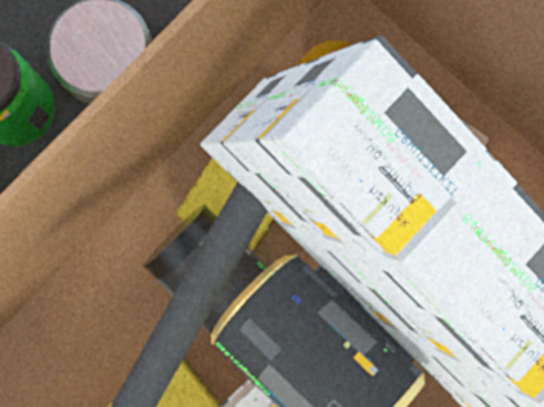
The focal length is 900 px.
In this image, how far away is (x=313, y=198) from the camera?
386 mm

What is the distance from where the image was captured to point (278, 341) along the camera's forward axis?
1.655ft

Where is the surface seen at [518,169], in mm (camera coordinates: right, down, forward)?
(203, -28, 746)

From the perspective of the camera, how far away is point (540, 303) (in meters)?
0.365

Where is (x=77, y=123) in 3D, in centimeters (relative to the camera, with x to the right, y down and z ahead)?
(-11.5, -4.7, 53.2)

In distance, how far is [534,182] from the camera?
29.28 inches

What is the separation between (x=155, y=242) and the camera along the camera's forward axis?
0.740 meters

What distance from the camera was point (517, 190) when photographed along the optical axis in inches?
14.19

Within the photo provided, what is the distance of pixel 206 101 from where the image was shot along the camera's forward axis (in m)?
0.712

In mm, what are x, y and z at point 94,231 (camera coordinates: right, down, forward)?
(-145, 23, 736)

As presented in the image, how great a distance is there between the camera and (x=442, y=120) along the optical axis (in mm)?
352

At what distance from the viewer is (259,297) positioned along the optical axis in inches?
20.05
